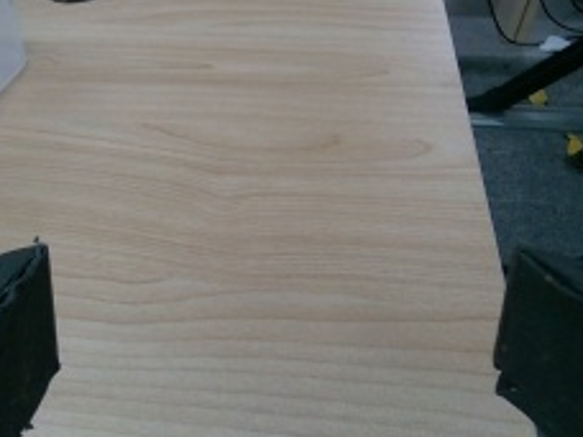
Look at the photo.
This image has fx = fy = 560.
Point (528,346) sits 90mm from the camera.
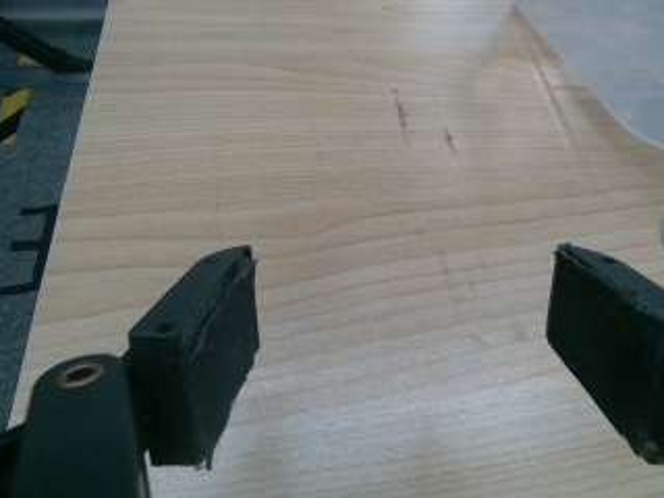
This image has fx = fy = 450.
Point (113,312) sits 153mm from the camera.
